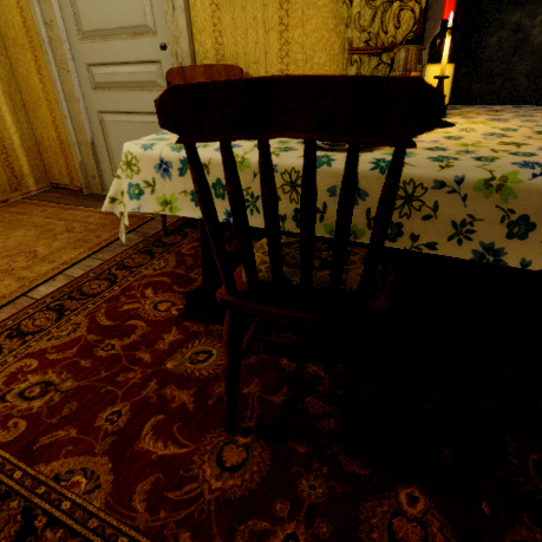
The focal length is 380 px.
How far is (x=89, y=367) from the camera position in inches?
63.9

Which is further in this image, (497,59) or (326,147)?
(497,59)

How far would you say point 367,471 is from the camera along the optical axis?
1184mm

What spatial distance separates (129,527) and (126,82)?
3.11 meters

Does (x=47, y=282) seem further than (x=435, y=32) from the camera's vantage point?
Yes

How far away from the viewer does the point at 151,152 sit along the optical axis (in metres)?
1.40

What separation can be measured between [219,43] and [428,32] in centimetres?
133

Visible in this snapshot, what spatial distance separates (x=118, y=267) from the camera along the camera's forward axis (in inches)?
94.2

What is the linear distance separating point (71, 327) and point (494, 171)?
188 centimetres

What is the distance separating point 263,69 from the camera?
2475 mm

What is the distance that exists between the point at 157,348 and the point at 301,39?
2.00 metres

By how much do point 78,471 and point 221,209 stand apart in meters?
0.98

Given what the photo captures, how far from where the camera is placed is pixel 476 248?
1.05 m

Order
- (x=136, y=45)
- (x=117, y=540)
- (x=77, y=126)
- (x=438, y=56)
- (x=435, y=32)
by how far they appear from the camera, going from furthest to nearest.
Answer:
(x=77, y=126) → (x=136, y=45) → (x=435, y=32) → (x=438, y=56) → (x=117, y=540)

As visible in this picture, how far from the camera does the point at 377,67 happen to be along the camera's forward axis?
208cm

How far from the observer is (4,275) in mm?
2347

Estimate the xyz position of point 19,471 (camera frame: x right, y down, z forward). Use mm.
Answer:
(-812, 645, 1224)

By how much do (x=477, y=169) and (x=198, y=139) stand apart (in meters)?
0.71

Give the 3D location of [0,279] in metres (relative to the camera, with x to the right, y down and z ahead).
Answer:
(-1.67, 0.05, 2.31)

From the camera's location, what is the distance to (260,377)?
1540 mm

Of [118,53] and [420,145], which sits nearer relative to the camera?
[420,145]

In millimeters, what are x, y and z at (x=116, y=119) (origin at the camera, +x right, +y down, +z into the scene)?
(-1364, -1335, 3282)

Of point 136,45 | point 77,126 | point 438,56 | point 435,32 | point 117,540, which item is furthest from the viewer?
point 77,126
